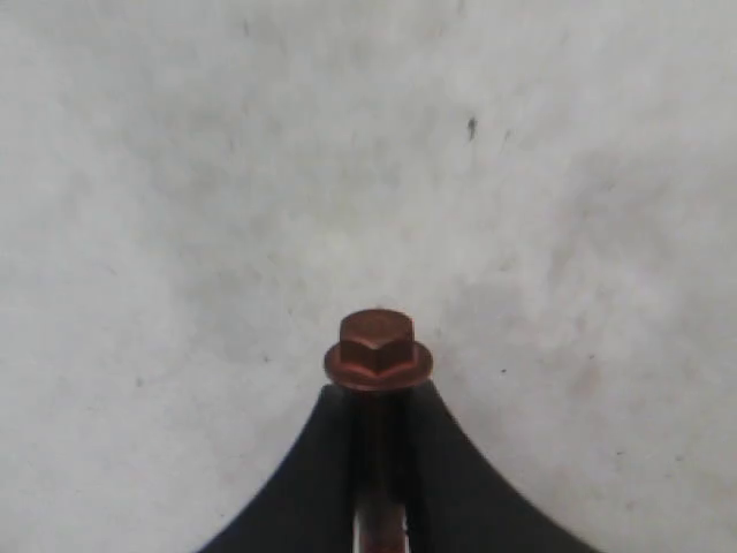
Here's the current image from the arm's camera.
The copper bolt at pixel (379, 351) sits 3.8 inches from the camera.
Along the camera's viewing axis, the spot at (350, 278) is 7.5 inches out.
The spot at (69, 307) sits 8.0 inches from the camera.
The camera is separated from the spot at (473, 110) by 7.4 inches.
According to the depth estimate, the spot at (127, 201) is 7.9 inches from the camera.
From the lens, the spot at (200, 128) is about 7.9 inches away.
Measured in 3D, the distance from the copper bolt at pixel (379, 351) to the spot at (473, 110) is 4.6 inches.
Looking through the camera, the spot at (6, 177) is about 8.2 inches away.
